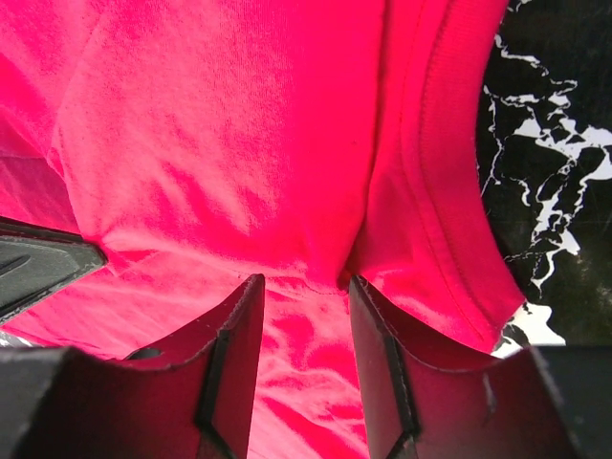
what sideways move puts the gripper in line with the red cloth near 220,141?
It's 3.6 cm left.
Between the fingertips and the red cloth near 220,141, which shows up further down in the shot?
The fingertips are further down in the shot.
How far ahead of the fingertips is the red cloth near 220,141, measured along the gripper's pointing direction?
5.2 cm from the fingertips.
